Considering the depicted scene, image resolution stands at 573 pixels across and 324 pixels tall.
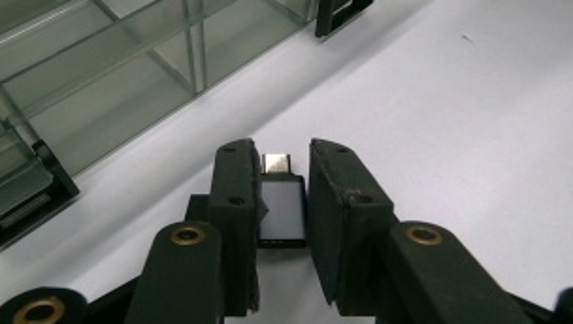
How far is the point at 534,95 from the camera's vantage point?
0.481 feet

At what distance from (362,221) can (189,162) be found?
6.5 cm

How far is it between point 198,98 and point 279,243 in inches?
2.29

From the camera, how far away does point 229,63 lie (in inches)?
5.04

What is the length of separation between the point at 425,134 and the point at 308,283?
62 millimetres

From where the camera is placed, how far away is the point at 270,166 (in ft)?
0.352

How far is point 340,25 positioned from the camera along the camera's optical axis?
144mm

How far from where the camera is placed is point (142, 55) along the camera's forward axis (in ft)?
0.316

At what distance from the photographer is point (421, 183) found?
12.3 centimetres

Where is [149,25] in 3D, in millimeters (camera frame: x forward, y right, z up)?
(91, -31, 31)

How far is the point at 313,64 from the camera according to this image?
14.2cm

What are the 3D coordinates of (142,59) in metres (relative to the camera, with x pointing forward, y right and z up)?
(0.097, -0.035, 0.025)

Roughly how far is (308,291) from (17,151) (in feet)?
0.241

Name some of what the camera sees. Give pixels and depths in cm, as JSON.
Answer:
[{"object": "small flat adapter", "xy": [281, 211], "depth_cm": 9.8}]

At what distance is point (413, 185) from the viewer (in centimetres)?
12.3

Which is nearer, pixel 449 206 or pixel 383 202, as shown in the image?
pixel 383 202

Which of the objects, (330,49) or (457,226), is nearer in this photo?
(457,226)

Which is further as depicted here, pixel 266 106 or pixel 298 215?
pixel 266 106
